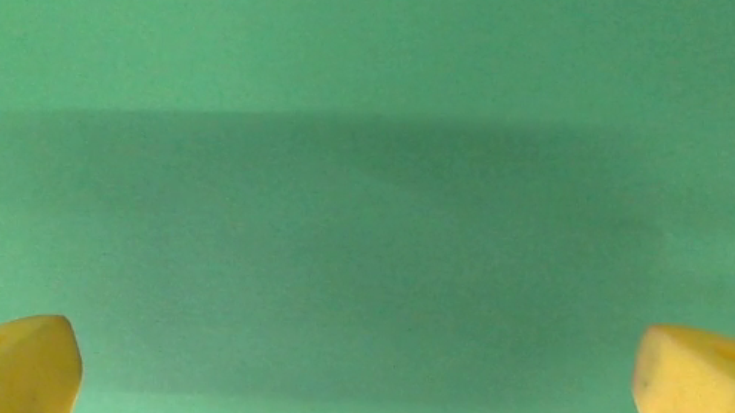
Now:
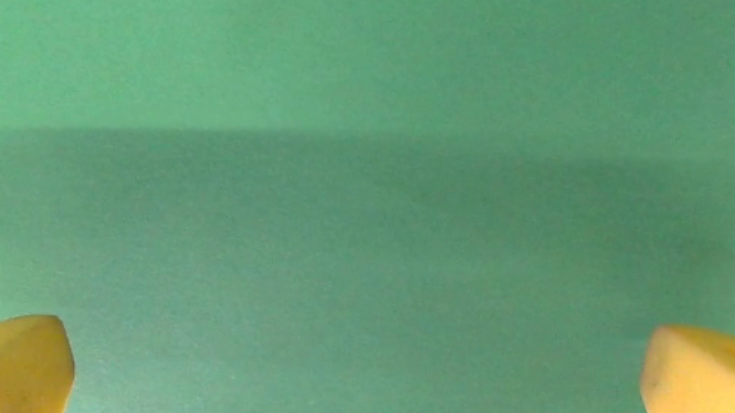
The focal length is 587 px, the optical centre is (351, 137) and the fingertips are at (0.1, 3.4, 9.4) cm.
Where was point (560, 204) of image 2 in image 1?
[517, 184]
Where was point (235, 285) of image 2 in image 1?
[242, 258]
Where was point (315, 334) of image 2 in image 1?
[311, 303]
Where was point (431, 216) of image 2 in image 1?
[410, 194]
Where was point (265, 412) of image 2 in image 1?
[267, 373]
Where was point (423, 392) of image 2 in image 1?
[405, 357]
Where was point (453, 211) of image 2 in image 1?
[429, 190]
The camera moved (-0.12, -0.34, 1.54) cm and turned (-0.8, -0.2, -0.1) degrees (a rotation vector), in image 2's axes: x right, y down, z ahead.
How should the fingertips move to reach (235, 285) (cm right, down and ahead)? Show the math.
Match in image 1: (242, 258)
Lens distortion: small
Corrected for the turn = (242, 258) rotated by (0.8, 0.2, 0.1) degrees = (244, 249)
Shift in y = 249 − 285 = -36 px
Pixels from centre = 249 − 137 = 112 px
Depth = (focal length × move down − pixels from centre × move ahead) / shift = (587 × (-0.34) − 112 × 1.54) / (-36) = (-199.58 − 172.48) / (-36) = -372.06 / (-36) = 10.3 cm
Right of the camera = (x − centre x) × depth / focal length = (235 − 351) × 10.3 / 587 = -2.0 cm
Down from the camera = (y − centre y) × depth / focal length = (285 − 137) × 10.3 / 587 = 2.6 cm
From the fingertips = (right, down, depth) − fingertips = (-2.0, 2.6, 10.3) − (0.1, 3.4, 9.4) = (-2.1, -0.8, 0.9) cm
Would the fingertips close on that exact spot? maybe
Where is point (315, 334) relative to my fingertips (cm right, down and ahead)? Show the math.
Match in image 1: (311, 303)
Lens distortion: small
Corrected for the turn = (311, 303) rotated by (0.8, 0.2, 0.1) degrees = (313, 294)
Shift in y = 294 − 334 = -40 px
Pixels from centre = 294 − 137 = 157 px
Depth = (focal length × move down − pixels from centre × move ahead) / shift = (587 × (-0.34) − 157 × 1.54) / (-40) = (-199.58 − 241.78) / (-40) = -441.36 / (-40) = 11.0 cm
Right of the camera = (x − centre x) × depth / focal length = (315 − 351) × 11.0 / 587 = -0.7 cm
Down from the camera = (y − centre y) × depth / focal length = (334 − 137) × 11.0 / 587 = 3.7 cm
From the fingertips = (right, down, depth) − fingertips = (-0.7, 3.7, 11.0) − (0.1, 3.4, 9.4) = (-0.8, 0.3, 1.6) cm
Would the fingertips close on that exact spot? maybe
